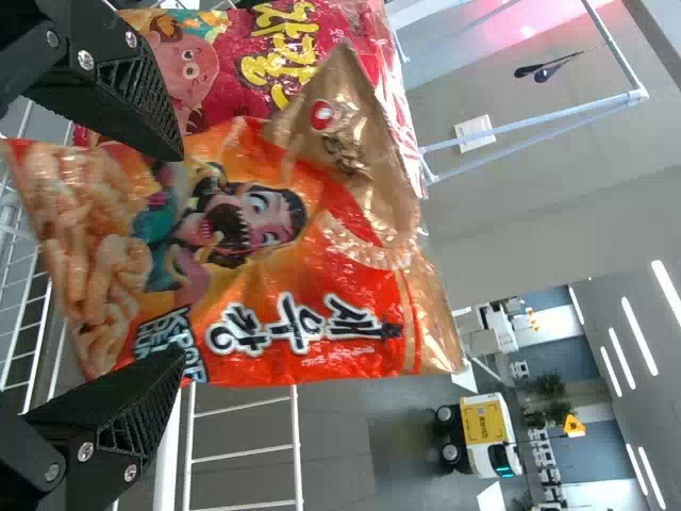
Estimate the distance between the camera and the surface at 537,259.
156.0 centimeters
Pick the farther one: the surface at 315,20 or the surface at 638,228.
the surface at 638,228
What's the camera depth reading for the surface at 445,226?
137.0 centimeters
Which is at less depth: the surface at 626,250 or the surface at 185,80?
the surface at 185,80
What distance separates the pink bag at 239,64 from the camera?
25.3 centimeters
The surface at 182,65 is how far from the camera?
25.3 centimeters
